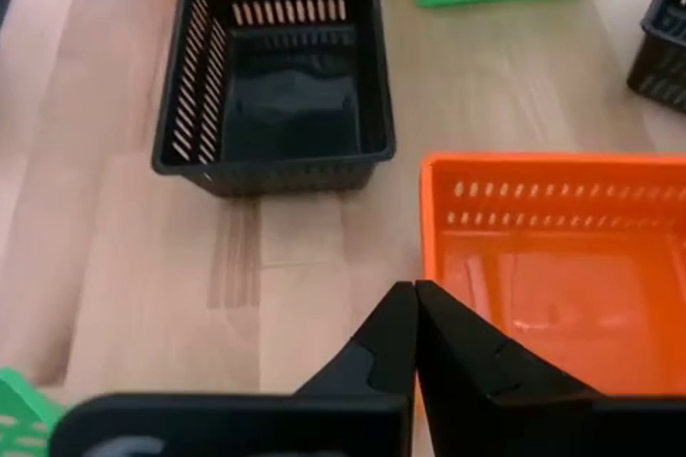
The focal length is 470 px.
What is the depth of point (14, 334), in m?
0.228
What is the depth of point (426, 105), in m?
0.283
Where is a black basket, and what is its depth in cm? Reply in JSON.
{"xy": [277, 119], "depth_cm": 27.7}
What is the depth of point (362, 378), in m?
0.063
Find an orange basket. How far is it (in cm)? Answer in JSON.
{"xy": [628, 259], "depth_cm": 23.7}
